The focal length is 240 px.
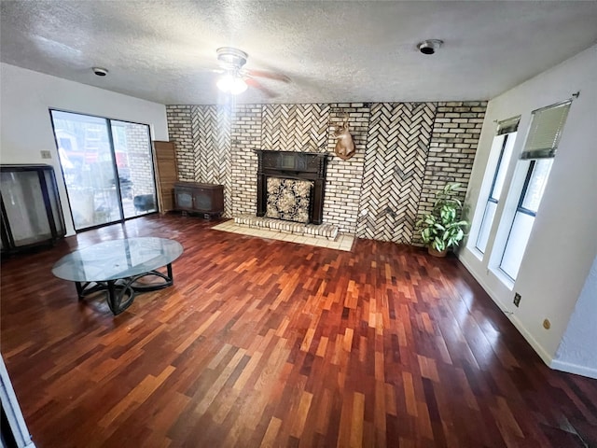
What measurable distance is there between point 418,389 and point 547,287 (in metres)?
1.40

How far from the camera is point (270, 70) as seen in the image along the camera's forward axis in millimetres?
2693

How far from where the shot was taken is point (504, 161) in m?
3.19

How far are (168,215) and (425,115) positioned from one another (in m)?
5.41

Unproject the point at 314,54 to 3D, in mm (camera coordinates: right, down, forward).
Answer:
(150, -1557, 2213)

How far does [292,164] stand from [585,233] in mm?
3810

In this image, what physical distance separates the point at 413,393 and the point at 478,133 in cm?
387

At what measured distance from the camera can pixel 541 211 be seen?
2.13 m

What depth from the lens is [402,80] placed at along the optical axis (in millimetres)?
2838

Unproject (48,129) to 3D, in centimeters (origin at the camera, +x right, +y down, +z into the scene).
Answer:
(-362, -137, 348)

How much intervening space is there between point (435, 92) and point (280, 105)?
2.59 m

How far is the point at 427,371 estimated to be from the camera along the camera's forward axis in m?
1.73

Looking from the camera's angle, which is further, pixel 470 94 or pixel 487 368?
pixel 470 94

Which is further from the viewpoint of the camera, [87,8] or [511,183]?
[511,183]

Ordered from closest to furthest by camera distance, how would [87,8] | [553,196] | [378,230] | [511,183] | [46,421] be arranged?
1. [46,421]
2. [87,8]
3. [553,196]
4. [511,183]
5. [378,230]

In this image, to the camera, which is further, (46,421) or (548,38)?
(548,38)

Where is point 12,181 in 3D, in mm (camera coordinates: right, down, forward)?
(-3645, -541, 3068)

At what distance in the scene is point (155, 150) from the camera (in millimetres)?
5160

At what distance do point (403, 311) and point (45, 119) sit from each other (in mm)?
5339

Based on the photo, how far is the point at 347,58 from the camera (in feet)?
7.45

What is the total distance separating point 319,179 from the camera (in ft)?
14.8

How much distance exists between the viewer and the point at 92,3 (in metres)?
1.58

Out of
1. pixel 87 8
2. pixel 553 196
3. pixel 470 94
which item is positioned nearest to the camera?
pixel 87 8
